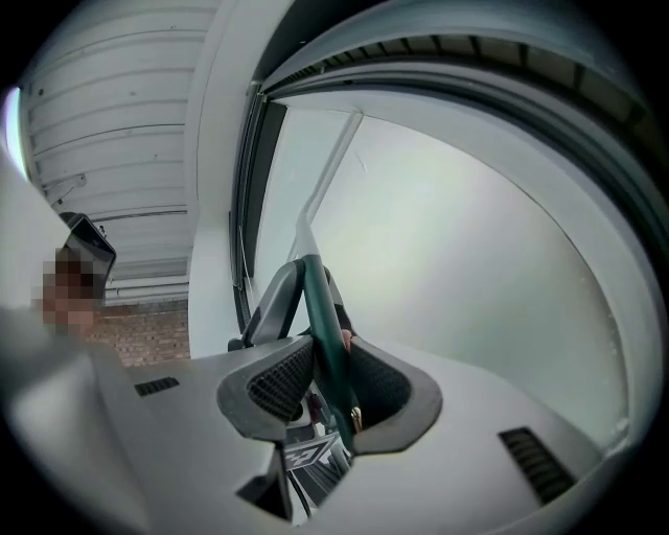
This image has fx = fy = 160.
Input: Need depth of the point at 341,375 from the camera. Answer in inches. Round it. Return JSON.
Output: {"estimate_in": 3}
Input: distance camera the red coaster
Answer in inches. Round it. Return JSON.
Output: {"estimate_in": null}
Input: Please report the distance between the lens and the point at 329,344. Answer in inches. Round it. Return JSON.
Output: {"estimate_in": 4}
